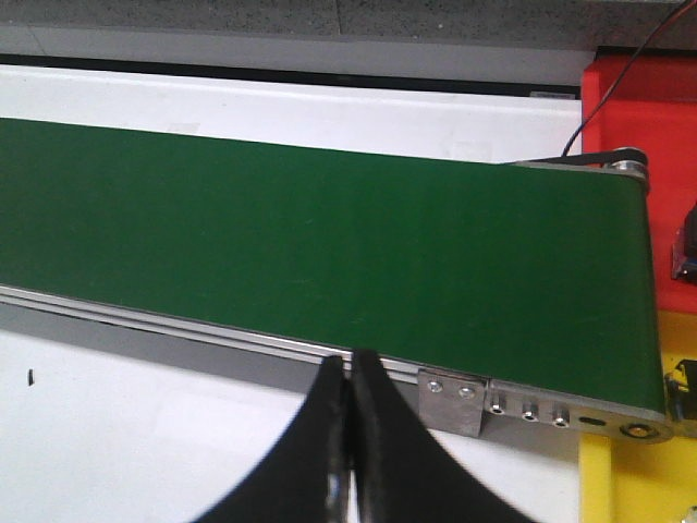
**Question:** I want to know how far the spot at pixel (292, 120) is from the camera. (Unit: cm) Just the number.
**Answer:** 51.2

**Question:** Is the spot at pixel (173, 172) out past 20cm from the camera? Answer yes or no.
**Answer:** Yes

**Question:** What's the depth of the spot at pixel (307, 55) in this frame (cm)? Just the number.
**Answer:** 52.4

